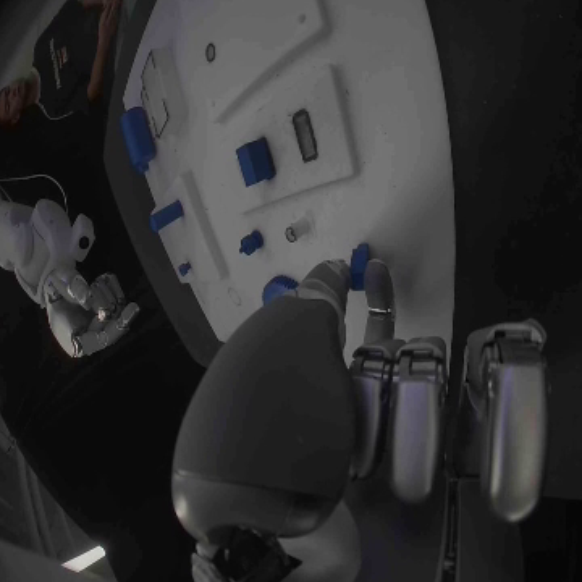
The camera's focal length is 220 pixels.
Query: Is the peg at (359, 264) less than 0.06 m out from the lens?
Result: no
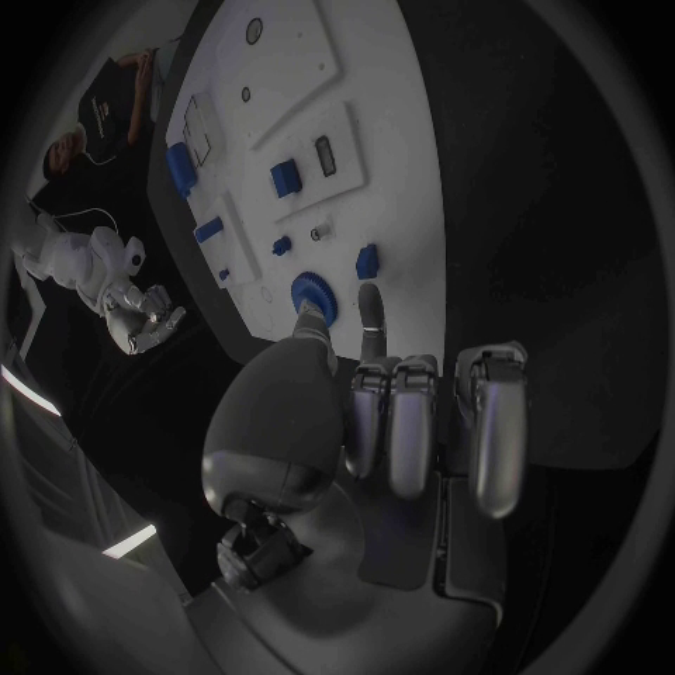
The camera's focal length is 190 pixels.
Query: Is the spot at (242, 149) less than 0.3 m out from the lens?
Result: yes
